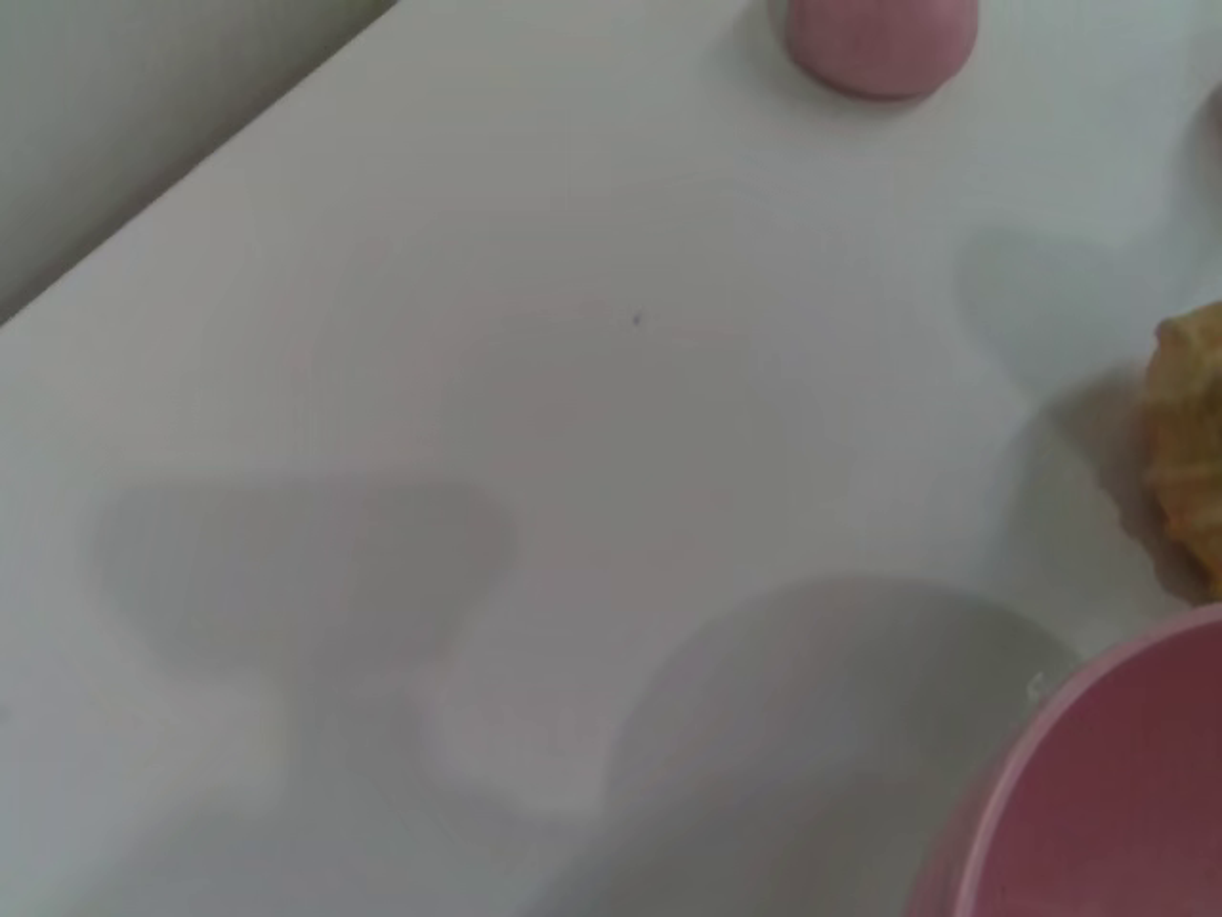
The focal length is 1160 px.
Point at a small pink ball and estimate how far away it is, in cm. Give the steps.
Position in the image: (879, 39)
Edges: (787, 51), (972, 51)
Apparent span = 972 − 787 = 185 px
Physical span ≈ 5.9 cm
Depth = focal length × physical span / apparent span = 1160 × 5.9 / 185 = 37.0 cm
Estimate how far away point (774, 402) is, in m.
0.342
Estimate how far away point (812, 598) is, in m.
0.320
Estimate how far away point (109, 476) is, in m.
0.321
